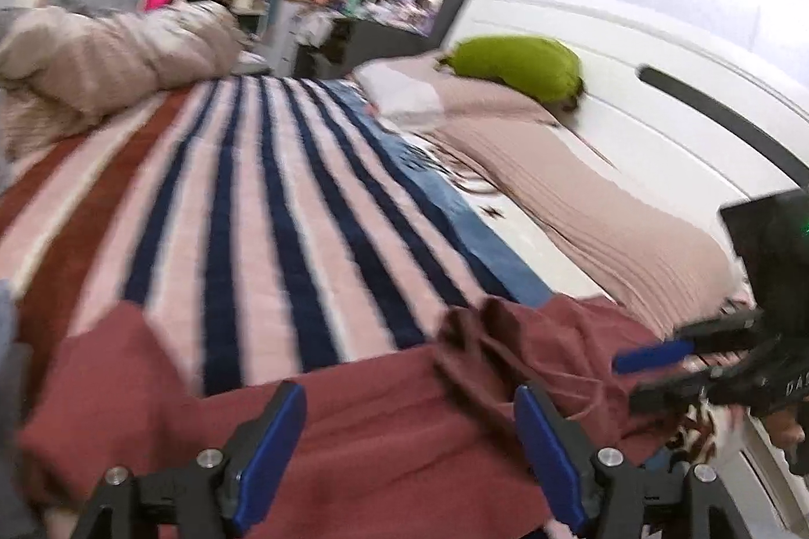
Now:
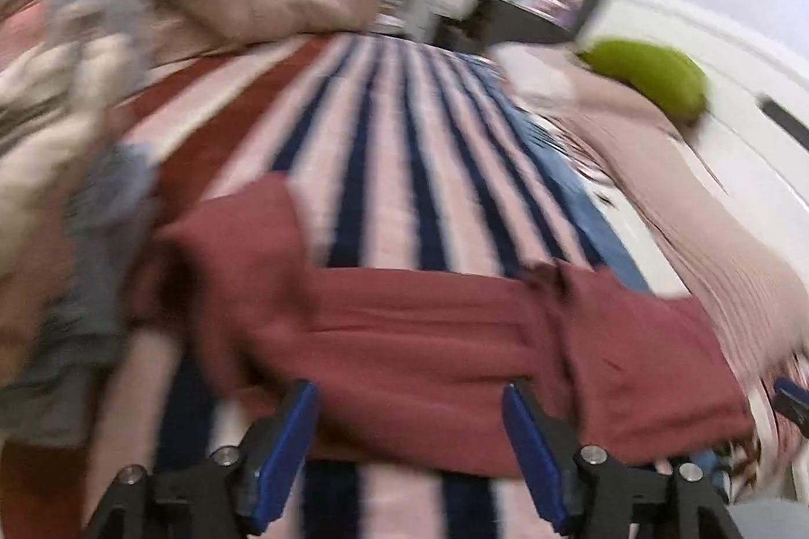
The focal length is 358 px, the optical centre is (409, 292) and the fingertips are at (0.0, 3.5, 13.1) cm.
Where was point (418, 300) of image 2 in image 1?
[310, 412]
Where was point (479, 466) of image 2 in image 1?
out of view
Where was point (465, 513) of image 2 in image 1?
out of view
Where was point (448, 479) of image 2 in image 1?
out of view
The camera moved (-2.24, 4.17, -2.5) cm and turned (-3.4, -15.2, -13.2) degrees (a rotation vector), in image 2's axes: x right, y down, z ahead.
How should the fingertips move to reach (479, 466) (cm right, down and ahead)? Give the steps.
Same point in image 1: out of view, so can't triangulate
Depth ≈ 16.6 cm
Right of the camera ≈ 3.6 cm
Down from the camera ≈ 9.0 cm
From the fingertips = (right, down, depth) - fingertips = (3.6, 9.0, 16.6) - (0.0, 3.5, 13.1) = (3.6, 5.5, 3.5) cm
Between the fingers? no
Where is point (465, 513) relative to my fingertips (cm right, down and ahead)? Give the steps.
Same point in image 1: out of view, so can't triangulate
Depth ≈ 15.1 cm
Right of the camera ≈ 2.8 cm
Down from the camera ≈ 10.9 cm
From the fingertips = (right, down, depth) - fingertips = (2.8, 10.9, 15.1) - (0.0, 3.5, 13.1) = (2.8, 7.4, 2.0) cm
Between the fingers? no
